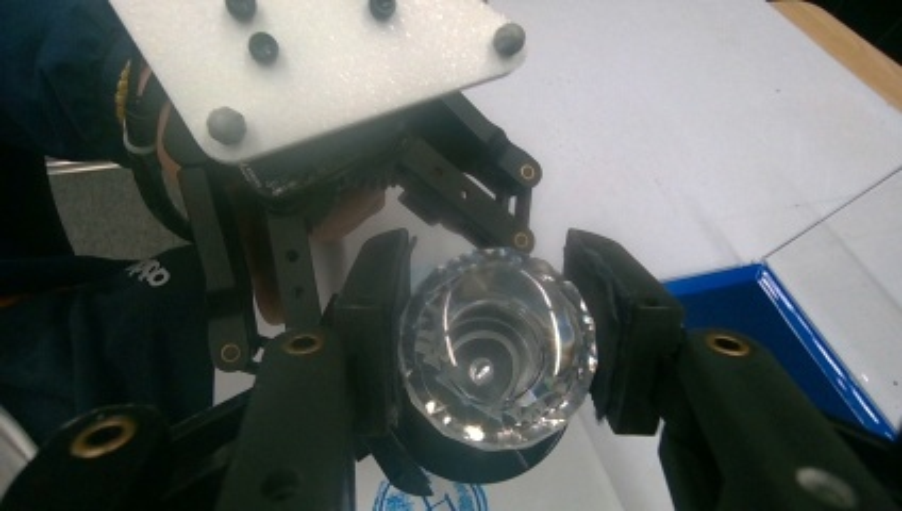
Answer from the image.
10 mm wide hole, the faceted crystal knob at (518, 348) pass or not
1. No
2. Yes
1.
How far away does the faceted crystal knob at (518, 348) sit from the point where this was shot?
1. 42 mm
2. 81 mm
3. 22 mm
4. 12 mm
2.
